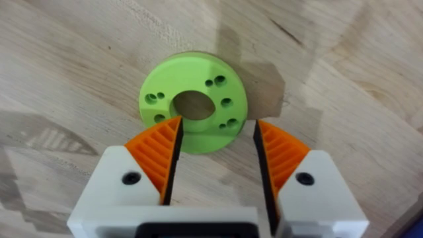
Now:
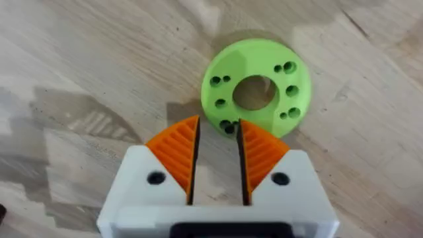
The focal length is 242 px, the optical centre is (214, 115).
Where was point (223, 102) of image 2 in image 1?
[163, 117]
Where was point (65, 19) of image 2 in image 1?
out of view
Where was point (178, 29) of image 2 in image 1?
[110, 48]
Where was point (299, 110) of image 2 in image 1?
[237, 120]
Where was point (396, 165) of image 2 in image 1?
[348, 164]
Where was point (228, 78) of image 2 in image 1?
[162, 94]
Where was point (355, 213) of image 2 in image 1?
hidden
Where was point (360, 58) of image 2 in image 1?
[296, 65]
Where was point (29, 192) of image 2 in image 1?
[4, 203]
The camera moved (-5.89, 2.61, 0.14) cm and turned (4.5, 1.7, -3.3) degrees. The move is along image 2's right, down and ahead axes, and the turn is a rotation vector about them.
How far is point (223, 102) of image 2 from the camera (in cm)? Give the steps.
Match in image 1: (163, 117)
Lens distortion: small
Without the rotation = (163, 117) rotated by (-4.5, -1.7, 3.3) degrees = (155, 133)
Disparity in x = 155 - 223 = -68 px
Pixels from centre = 155 - 214 = -59 px
Depth = (focal length × move right - pixels from centre × move ahead) / disparity = (242 × (-5.89) - (-59) × 0.14) / (-68) = (-1425.38 - (-8.26)) / (-68) = -1417.12 / (-68) = 20.8 cm
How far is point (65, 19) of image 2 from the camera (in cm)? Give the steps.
Match in image 1: out of view, so can't triangulate
Depth ≈ 19.9 cm
